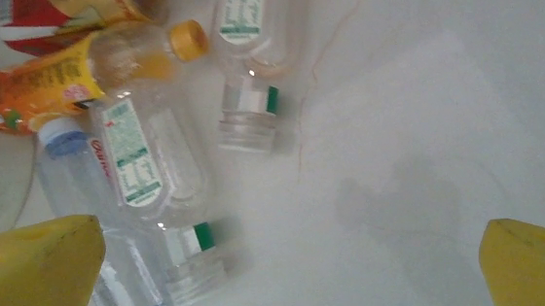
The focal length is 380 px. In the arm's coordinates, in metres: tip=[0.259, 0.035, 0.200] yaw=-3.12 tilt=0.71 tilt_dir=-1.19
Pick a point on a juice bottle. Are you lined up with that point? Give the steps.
Juice bottle: at (47, 11)
Going straight down, the gripper lands at: (367, 194)
Offset right in the image ≈ -0.249 m
Offset up in the image ≈ 0.144 m
Image right, in the arm's axes = (cos(yaw), sin(yaw)) = (cos(-3.12), sin(-3.12)) = (-1.000, -0.022)
Image up, in the arm's axes = (-sin(yaw), cos(yaw)) = (0.022, -1.000)
Move = offset right * image right + offset up * image up = -0.249 * (-1.000, -0.022) + 0.144 * (0.022, -1.000) = (0.252, -0.139) m
Goal = tip + move = (0.259, 0.035) + (0.252, -0.139) = (0.511, -0.104) m
Distance to move = sqrt(0.252^2 + (-0.139)^2) = 0.288 m
Lined up (within 0.02 m)? 0.288 >= 0.02, so no
